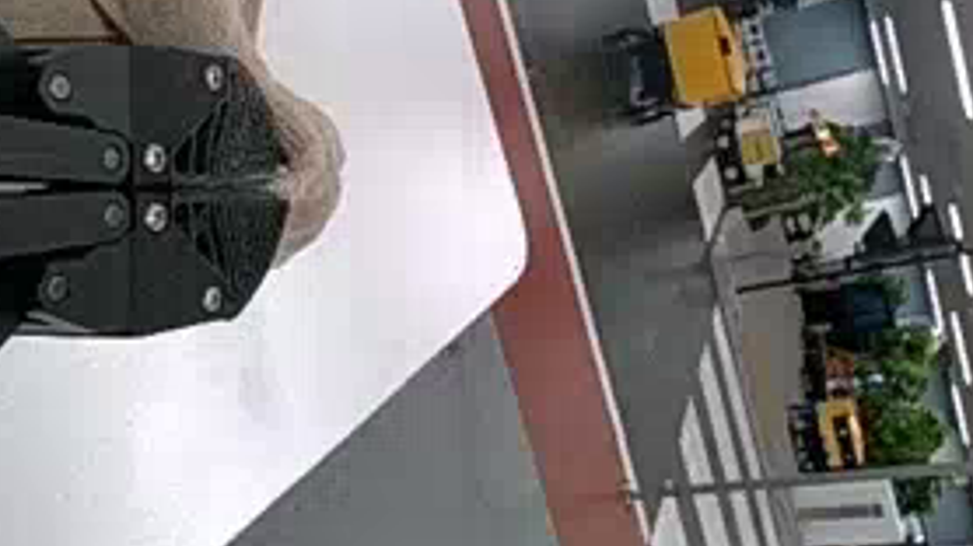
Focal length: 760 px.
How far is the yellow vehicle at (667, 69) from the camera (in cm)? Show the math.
Real size ≈ 76.0 cm
Edges: (626, 80), (745, 49)
Size in the image = √((745 - 626)² + (80 - 49)²) = 123 px
Depth = focal length × real size / size in the image = 760 × 76.0 / 123 = 469.6 cm
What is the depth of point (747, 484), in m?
2.942
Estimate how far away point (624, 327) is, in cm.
372.7
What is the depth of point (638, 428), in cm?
352.4
